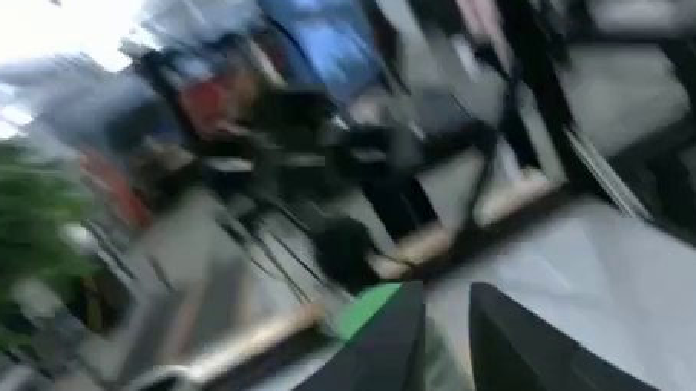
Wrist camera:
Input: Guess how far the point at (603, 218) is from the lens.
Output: 62.0 centimeters
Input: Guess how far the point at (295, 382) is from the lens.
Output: 65.8 centimeters
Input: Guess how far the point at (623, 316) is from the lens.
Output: 46.6 centimeters
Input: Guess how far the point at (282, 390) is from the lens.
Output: 65.9 centimeters
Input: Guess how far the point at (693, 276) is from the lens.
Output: 46.0 centimeters
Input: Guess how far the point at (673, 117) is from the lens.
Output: 75.3 centimeters
